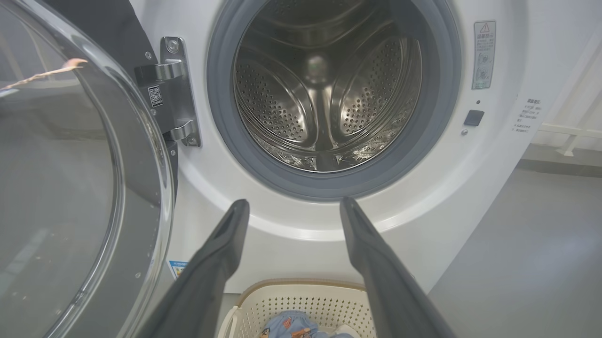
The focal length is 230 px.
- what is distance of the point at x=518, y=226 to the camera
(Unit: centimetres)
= 78.9
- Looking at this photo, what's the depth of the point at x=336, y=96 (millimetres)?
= 632
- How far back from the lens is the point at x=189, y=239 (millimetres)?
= 407
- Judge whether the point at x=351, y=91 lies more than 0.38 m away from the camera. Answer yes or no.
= yes
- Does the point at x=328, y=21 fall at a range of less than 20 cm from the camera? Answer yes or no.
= no
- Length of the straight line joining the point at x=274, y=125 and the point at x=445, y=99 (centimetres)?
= 46.5
